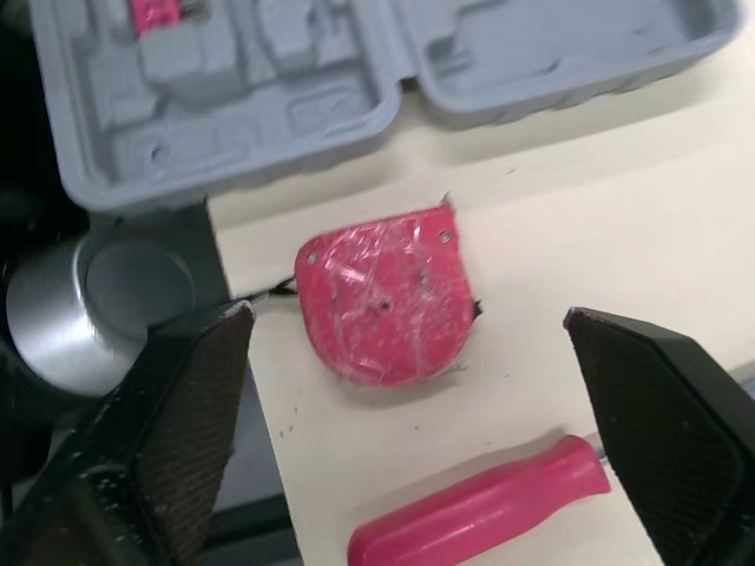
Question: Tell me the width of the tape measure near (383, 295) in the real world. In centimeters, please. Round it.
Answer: 5 centimeters.

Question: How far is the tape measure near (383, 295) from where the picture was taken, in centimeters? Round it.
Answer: 15 centimeters.

